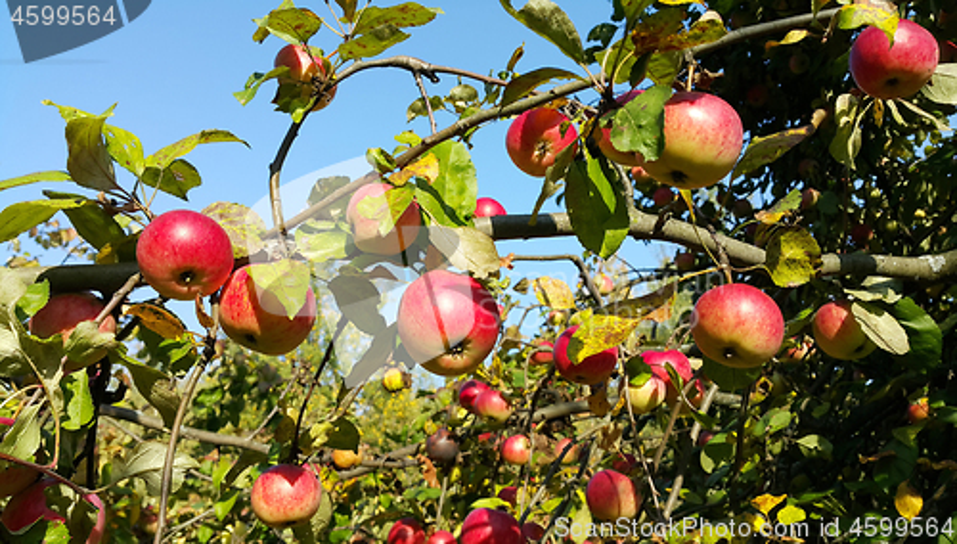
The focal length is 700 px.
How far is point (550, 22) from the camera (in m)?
0.421
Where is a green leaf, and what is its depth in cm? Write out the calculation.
Location: (596, 207)
Endpoints: (582, 161), (609, 255)
Span in the image = √((609 - 582)² + (255 - 161)²) = 98 px
True span ≈ 6.4 cm
Distance from the camera = focal length · true span / span in the image = 700 · 6.4 / 98 = 45.7 cm
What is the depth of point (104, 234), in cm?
54.3
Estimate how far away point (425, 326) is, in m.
0.497
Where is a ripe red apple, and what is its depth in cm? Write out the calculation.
Location: (448, 322)
Endpoints: (418, 278), (477, 366)
Span in the image = √((477 - 418)² + (366 - 278)²) = 106 px
True span ≈ 7.6 cm
Distance from the camera = focal length · true span / span in the image = 700 · 7.6 / 106 = 50.2 cm
